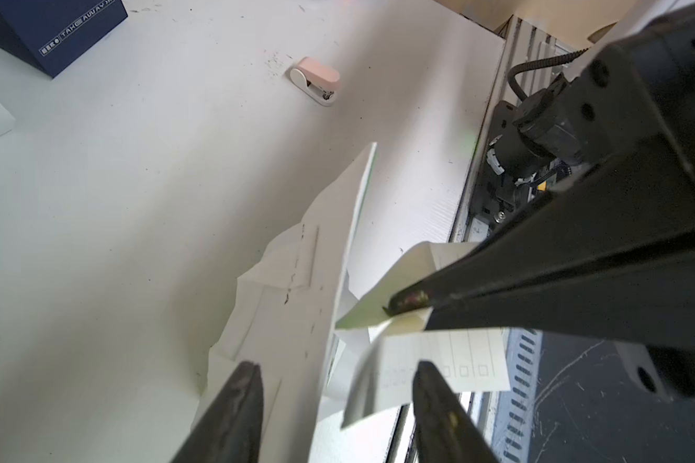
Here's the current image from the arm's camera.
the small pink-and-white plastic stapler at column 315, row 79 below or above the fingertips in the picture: above
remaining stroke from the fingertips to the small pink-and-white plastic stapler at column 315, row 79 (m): 0.388
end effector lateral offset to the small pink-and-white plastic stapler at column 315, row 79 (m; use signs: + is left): +0.027
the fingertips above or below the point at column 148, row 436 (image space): above
